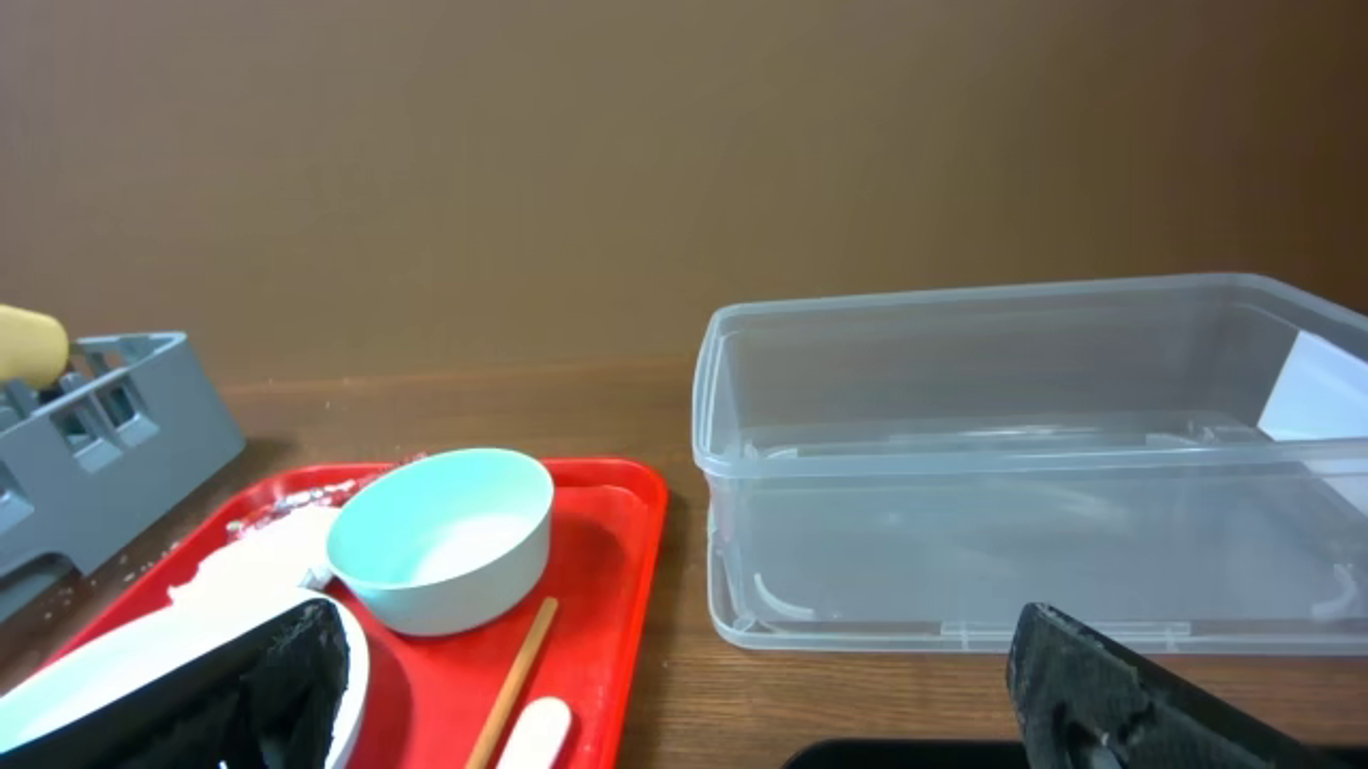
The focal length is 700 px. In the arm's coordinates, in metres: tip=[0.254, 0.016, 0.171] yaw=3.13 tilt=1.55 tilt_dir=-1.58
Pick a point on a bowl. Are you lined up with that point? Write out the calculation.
Bowl: pixel (439, 537)
Where the gripper would land if it went straight down: below the image
Gap right in the image ≈ -0.160 m
Gap up in the image ≈ 0.252 m
Image right, in the arm's axes = (cos(yaw), sin(yaw)) = (cos(3.13), sin(3.13)) = (-1.000, 0.012)
Image up, in the arm's axes = (-sin(yaw), cos(yaw)) = (-0.012, -1.000)
Move = gap right · image right + gap up · image up = -0.160 · (-1.000, 0.012) + 0.252 · (-0.012, -1.000) = (0.157, -0.254) m
Target = tip + move = (0.254, 0.016) + (0.157, -0.254) = (0.411, -0.238) m
Distance to move = √(0.157² + (-0.254)²) = 0.299 m
Lined up (within 0.02 m)? 0.299 ≥ 0.02, so no
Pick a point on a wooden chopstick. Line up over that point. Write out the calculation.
Wooden chopstick: pixel (492, 733)
Where the gripper would land if it went straight down: below the image
Gap right in the image ≈ -0.097 m
Gap up in the image ≈ 0.124 m
Image right, in the arm's axes = (cos(yaw), sin(yaw)) = (cos(3.13), sin(3.13)) = (-1.000, 0.012)
Image up, in the arm's axes = (-sin(yaw), cos(yaw)) = (-0.012, -1.000)
Move = gap right · image right + gap up · image up = -0.097 · (-1.000, 0.012) + 0.124 · (-0.012, -1.000) = (0.096, -0.125) m
Target = tip + move = (0.254, 0.016) + (0.096, -0.125) = (0.350, -0.109) m
Distance to move = √(0.096² + (-0.125)²) = 0.158 m
Already lined up (within 0.02 m)? 0.158 ≥ 0.02, so no
